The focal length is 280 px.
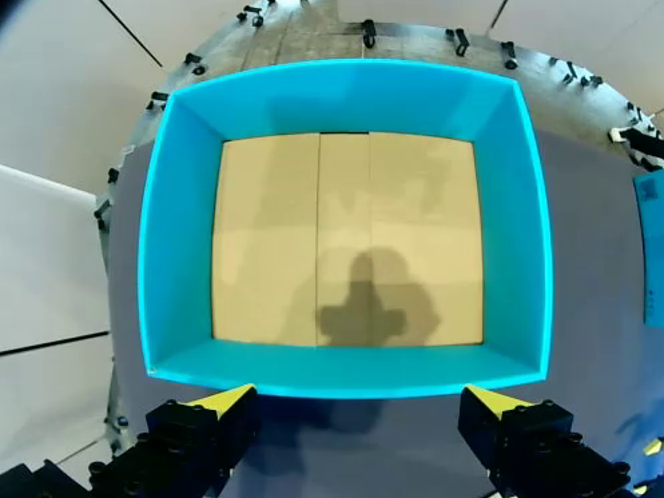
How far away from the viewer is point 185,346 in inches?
11.05

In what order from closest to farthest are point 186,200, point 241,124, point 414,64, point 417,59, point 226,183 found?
1. point 414,64
2. point 186,200
3. point 241,124
4. point 226,183
5. point 417,59

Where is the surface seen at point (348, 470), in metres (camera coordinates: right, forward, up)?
(0.015, 0.310, -0.312)

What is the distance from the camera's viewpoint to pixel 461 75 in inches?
8.68

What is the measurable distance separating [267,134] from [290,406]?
37.1 centimetres

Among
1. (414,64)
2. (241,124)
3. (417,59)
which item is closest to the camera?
(414,64)

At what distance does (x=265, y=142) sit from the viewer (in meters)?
0.372

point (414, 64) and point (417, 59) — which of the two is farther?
point (417, 59)

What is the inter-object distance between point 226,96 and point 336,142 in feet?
0.514

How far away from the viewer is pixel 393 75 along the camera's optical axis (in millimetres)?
242

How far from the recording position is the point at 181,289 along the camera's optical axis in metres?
0.286

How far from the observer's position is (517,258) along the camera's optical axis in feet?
0.787

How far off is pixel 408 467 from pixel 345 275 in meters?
0.293

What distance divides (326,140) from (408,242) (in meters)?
0.173

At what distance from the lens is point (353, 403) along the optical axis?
12.71 inches

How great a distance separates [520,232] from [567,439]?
0.805 feet

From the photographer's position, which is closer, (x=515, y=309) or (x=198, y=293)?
(x=515, y=309)

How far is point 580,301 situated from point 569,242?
94 millimetres

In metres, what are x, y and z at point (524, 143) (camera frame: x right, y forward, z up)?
(0.178, 0.211, 0.108)

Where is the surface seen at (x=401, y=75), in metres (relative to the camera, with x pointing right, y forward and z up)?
(0.063, 0.240, 0.177)

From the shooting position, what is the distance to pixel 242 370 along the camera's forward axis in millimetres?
233

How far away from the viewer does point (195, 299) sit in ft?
1.042
